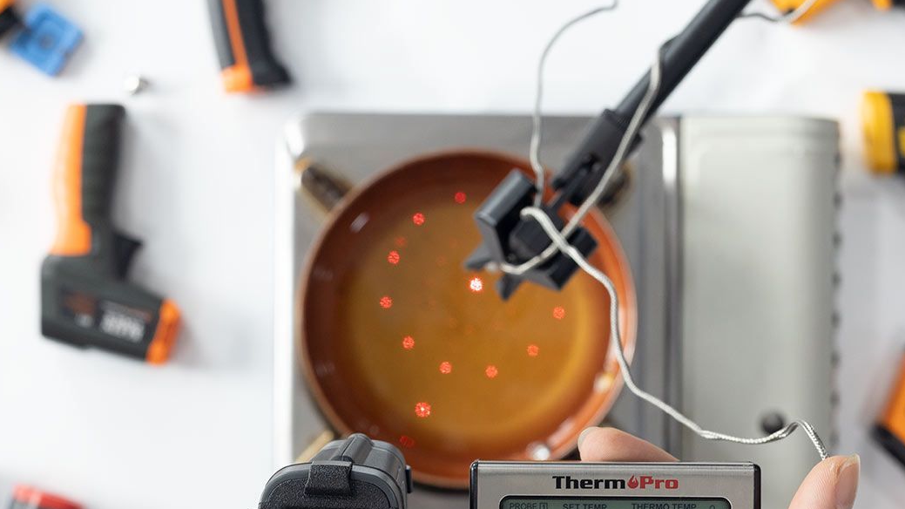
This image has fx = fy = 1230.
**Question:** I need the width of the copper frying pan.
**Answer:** I'd estimate 7.8 inches.

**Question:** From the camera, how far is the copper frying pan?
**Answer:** About 26.0 inches from the camera.

